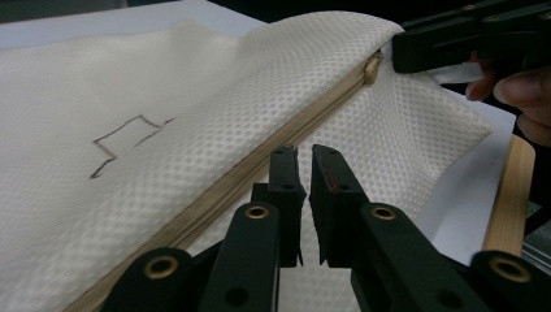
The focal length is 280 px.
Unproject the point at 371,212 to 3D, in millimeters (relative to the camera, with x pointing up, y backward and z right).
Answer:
(-14, -69, 23)

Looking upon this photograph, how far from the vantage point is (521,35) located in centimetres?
13.2

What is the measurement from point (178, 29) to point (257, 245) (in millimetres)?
353

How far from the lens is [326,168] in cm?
8.8

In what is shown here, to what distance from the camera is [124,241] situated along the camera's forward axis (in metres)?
0.089

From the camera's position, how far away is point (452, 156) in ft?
0.559

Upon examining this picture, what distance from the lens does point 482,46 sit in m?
0.140

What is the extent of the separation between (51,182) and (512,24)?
25.8 cm

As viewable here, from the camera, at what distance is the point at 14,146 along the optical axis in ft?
0.592

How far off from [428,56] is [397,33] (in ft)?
0.072

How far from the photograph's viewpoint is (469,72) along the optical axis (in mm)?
163

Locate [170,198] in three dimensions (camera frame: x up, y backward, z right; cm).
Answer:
(-1.4, -9.4, -3.5)

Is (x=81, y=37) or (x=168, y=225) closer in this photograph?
(x=168, y=225)

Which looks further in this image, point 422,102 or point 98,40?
point 98,40

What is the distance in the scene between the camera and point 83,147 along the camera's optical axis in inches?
7.43

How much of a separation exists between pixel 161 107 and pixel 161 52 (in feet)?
0.352

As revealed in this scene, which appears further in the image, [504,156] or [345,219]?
[504,156]

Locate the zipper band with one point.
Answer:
[312,113]
